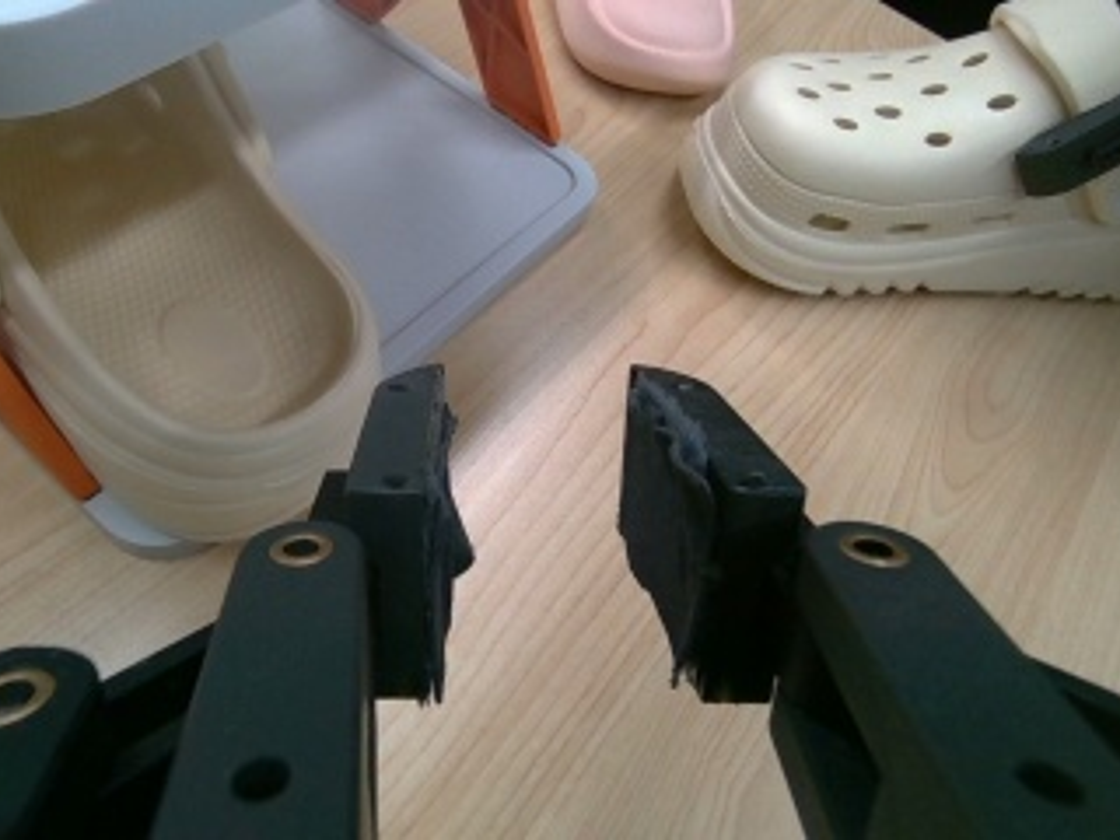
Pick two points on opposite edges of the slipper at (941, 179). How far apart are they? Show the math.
Physical size: about 9.8 cm
Edges: (941, 47), (941, 288)
Size in pixels = 288 - 47 = 241 px
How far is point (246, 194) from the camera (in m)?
0.222
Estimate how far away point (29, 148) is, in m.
0.238
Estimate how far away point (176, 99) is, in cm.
22.2
